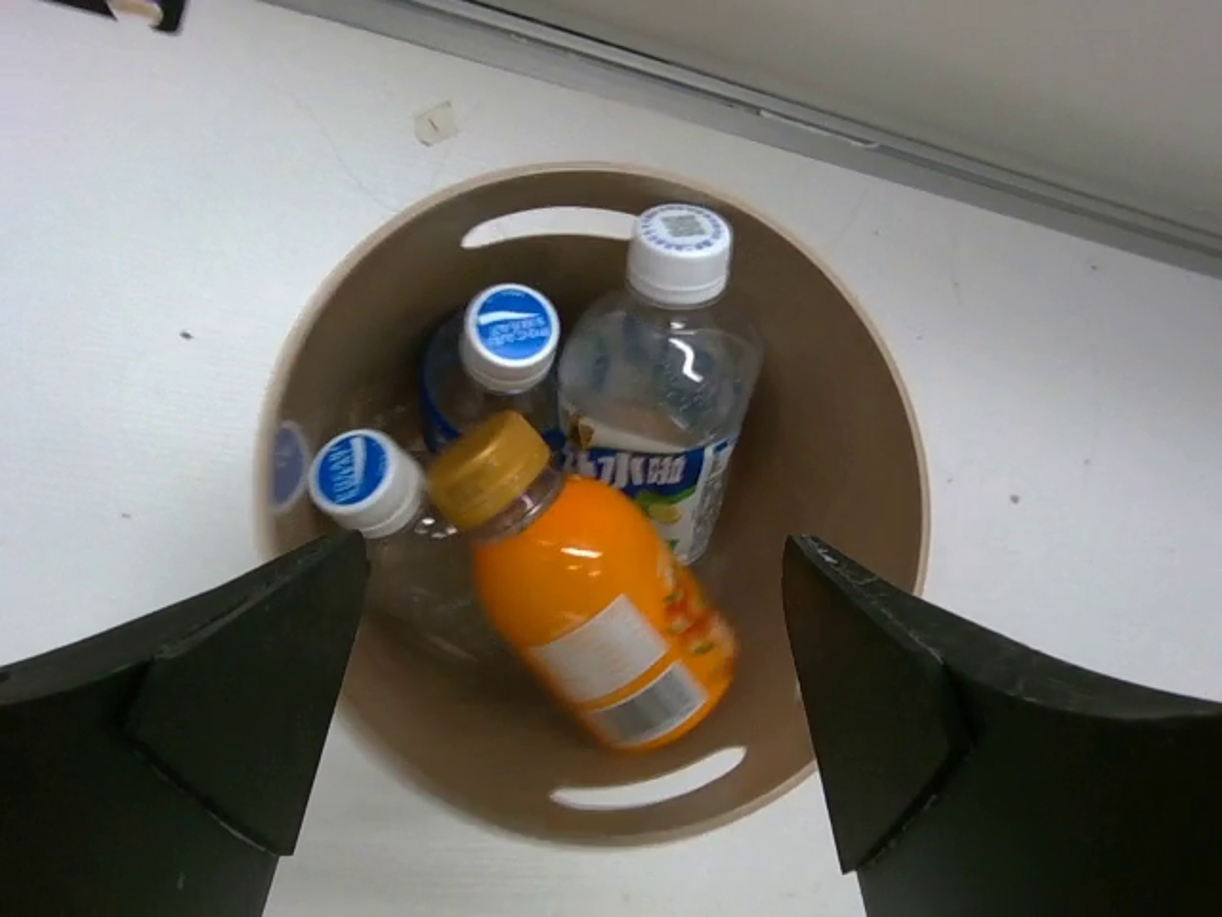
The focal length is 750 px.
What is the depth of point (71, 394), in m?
0.396
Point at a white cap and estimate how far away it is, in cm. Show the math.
Pixel: (680, 243)
Edge pixels: (629, 255), (730, 255)
Apparent size = 730 − 629 = 101 px
Actual size ≈ 3.0 cm
Depth = focal length × actual size ÷ apparent size = 750 × 3.0 ÷ 101 = 22.3 cm
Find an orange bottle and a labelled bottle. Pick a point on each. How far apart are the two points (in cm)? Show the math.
Orange bottle: at (587, 593), depth ≈ 22.8 cm
Labelled bottle: at (659, 362), depth ≈ 23.8 cm
Offset in the image plane ≈ 7.5 cm
Depth offset = 23.8 − 22.8 = 1.0 cm
Distance = √(offset in the image plane² + depth offset²) = √(7.5² + 1.0²) = 7.6 cm
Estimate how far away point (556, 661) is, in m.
0.234
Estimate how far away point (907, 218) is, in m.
0.541
